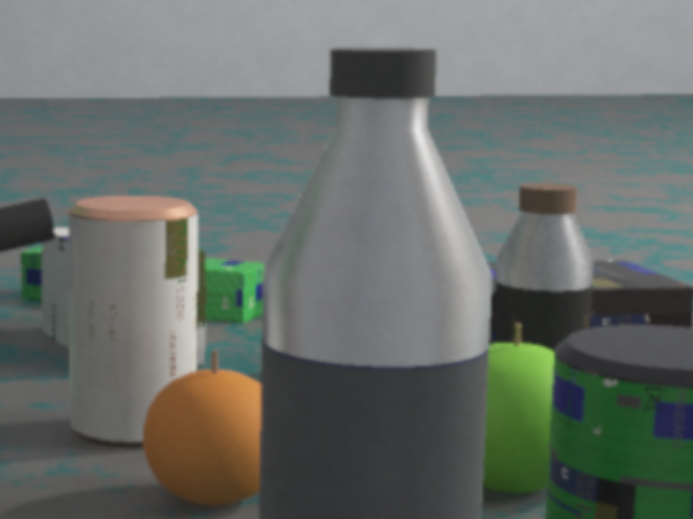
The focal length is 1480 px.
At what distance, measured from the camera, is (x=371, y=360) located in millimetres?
407

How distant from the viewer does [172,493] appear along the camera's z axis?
0.658 metres

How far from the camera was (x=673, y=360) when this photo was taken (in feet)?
1.619

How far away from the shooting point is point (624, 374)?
0.485 metres

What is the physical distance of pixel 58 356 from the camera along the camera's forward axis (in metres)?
0.930

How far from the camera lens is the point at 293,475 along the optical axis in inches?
16.60

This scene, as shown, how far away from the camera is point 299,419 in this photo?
418mm

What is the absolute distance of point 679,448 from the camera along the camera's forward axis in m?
0.482
